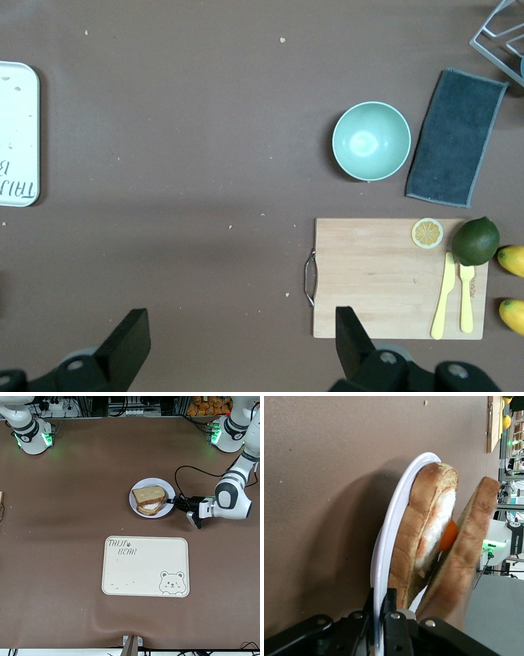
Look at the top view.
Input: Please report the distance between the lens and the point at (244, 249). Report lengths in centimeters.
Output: Approximately 61.0 cm
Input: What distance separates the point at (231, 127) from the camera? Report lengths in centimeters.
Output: Approximately 58.9 cm
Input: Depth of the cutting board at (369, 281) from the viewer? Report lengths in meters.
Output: Approximately 0.601 m
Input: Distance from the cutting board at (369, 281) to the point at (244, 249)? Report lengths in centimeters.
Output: Approximately 24.4 cm
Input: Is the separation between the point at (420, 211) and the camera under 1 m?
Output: Yep
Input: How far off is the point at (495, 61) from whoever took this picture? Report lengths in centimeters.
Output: Approximately 56.8 cm
